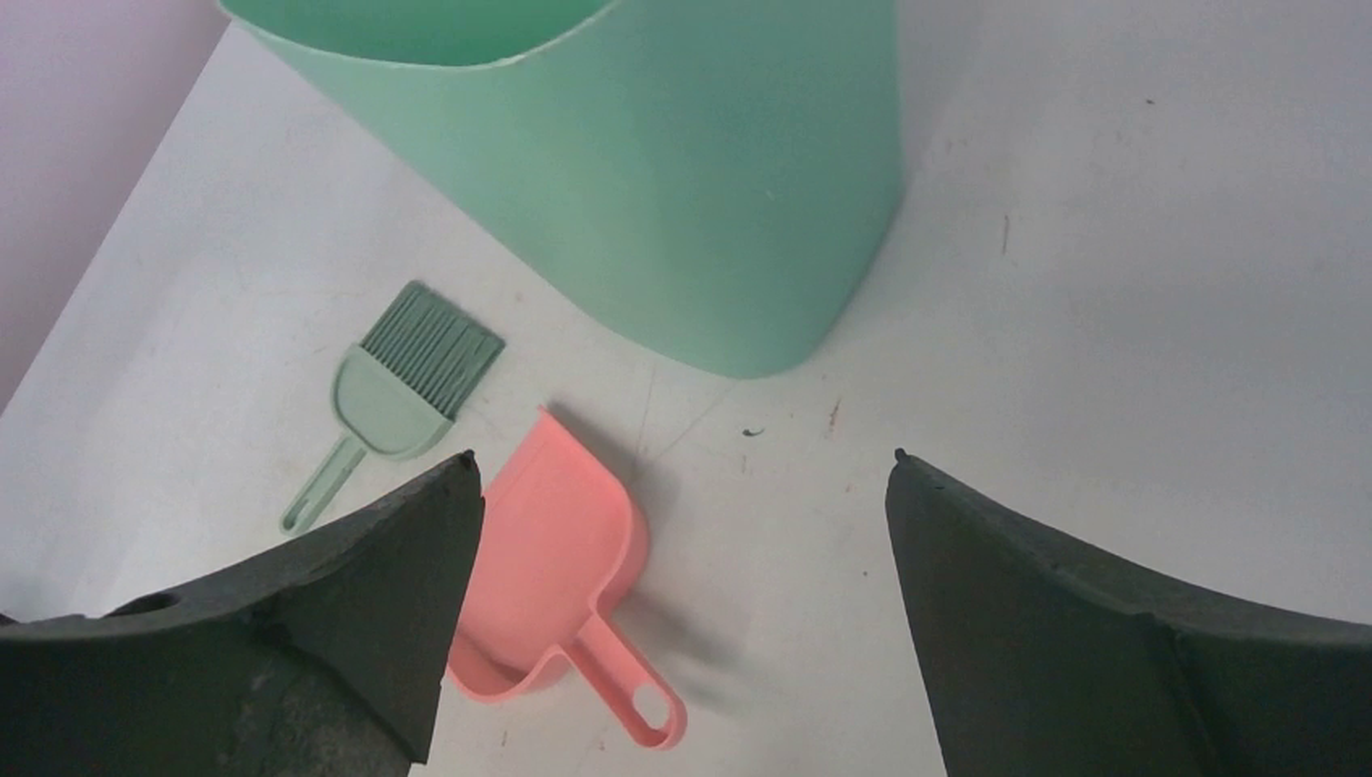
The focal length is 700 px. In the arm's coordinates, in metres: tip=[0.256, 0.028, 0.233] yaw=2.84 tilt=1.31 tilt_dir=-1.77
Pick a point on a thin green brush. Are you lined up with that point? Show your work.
Thin green brush: at (406, 376)
Going straight down, the gripper lands at: (848, 591)
Gap right in the image: about -0.300 m
Gap up in the image: about 0.161 m
Image right, in the arm's axes = (cos(yaw), sin(yaw)) = (cos(2.84), sin(2.84)) = (-0.955, 0.297)
Image up, in the arm's axes = (-sin(yaw), cos(yaw)) = (-0.297, -0.955)
Move = gap right * image right + gap up * image up = -0.300 * (-0.955, 0.297) + 0.161 * (-0.297, -0.955) = (0.239, -0.243) m
Goal = tip + move = (0.256, 0.028) + (0.239, -0.243) = (0.495, -0.215) m
Length of the move = sqrt(0.239^2 + (-0.243)^2) = 0.341 m
Lined up (within 0.02 m)? 0.341 >= 0.02, so no
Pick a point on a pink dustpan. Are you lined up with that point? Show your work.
Pink dustpan: at (563, 530)
Going straight down, the gripper lands at: (848, 591)
Gap right in the image: about -0.163 m
Gap up in the image: about 0.042 m
Image right, in the arm's axes = (cos(yaw), sin(yaw)) = (cos(2.84), sin(2.84)) = (-0.955, 0.297)
Image up, in the arm's axes = (-sin(yaw), cos(yaw)) = (-0.297, -0.955)
Move = gap right * image right + gap up * image up = -0.163 * (-0.955, 0.297) + 0.042 * (-0.297, -0.955) = (0.143, -0.089) m
Goal = tip + move = (0.256, 0.028) + (0.143, -0.089) = (0.399, -0.061) m
Length of the move = sqrt(0.143^2 + (-0.089)^2) = 0.168 m
Lined up (within 0.02 m)? 0.168 >= 0.02, so no
